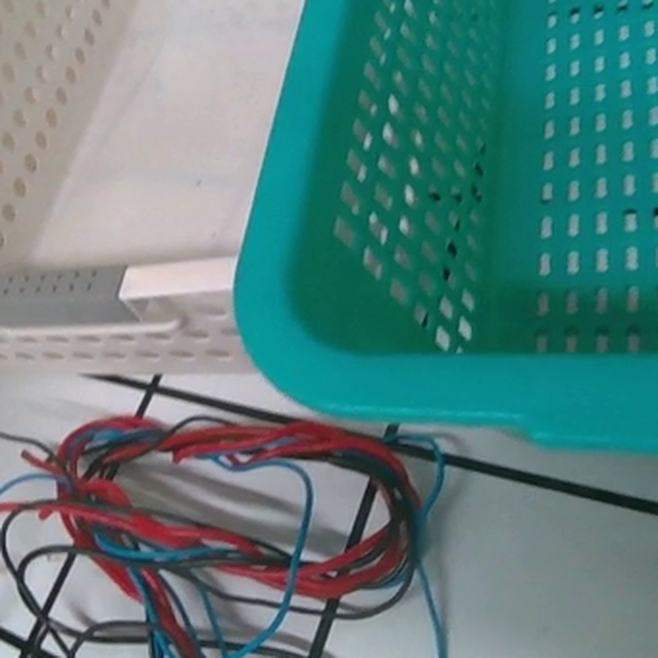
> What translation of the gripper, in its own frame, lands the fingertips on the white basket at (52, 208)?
left: 4.7 inches, then down: 1.9 inches, then forward: 11.4 inches
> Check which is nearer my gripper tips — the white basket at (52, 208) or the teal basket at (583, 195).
the teal basket
